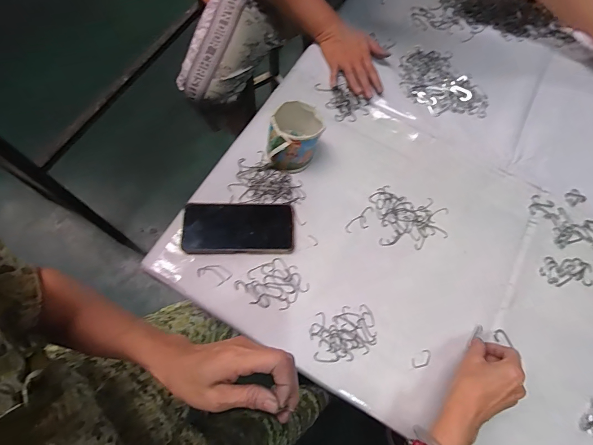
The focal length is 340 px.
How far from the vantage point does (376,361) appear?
1.548 feet

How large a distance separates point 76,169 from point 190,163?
0.465m

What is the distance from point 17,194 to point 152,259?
1272mm

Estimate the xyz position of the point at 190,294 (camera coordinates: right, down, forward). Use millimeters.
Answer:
(-153, 103, 493)

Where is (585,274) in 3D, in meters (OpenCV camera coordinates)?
(0.448, 0.081, 0.532)

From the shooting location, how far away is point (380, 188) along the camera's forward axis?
0.572 meters

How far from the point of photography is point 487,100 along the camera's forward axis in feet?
2.150

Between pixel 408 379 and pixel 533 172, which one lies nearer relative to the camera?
pixel 408 379

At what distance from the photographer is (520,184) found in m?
0.590

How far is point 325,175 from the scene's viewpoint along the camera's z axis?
57.5 cm

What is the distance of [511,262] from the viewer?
53.4cm

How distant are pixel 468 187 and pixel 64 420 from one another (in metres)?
0.614

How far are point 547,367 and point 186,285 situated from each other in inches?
20.49

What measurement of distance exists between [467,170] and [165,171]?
132.2 cm

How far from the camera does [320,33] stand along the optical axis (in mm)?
656

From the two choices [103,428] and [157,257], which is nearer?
[103,428]

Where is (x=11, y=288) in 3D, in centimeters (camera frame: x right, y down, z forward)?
(-22.6, 5.2, 27.2)

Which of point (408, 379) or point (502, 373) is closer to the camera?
point (502, 373)

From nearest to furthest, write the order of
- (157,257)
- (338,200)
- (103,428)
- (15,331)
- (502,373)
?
(15,331) < (103,428) < (502,373) < (157,257) < (338,200)

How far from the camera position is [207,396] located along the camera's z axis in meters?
0.290

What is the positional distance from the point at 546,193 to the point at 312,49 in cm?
49.8

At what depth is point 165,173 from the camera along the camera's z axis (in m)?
1.556

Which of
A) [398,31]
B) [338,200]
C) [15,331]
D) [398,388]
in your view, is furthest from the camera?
[398,31]
